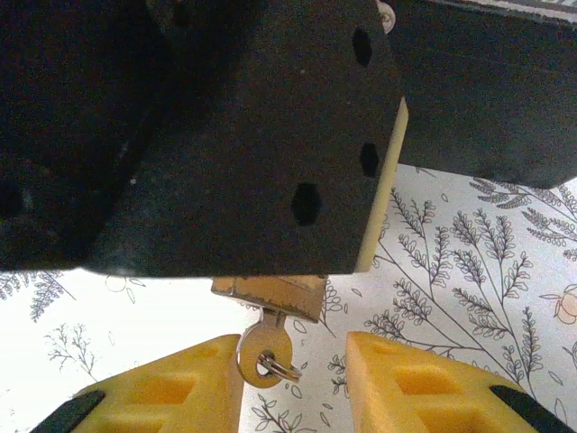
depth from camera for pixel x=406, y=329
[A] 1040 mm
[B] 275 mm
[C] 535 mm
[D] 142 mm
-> D
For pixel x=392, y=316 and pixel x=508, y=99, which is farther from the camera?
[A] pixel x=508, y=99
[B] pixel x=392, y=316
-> B
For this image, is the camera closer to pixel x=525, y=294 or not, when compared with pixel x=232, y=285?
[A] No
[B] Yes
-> A
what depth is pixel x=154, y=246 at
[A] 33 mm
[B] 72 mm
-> A
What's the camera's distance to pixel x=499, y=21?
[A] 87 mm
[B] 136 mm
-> A
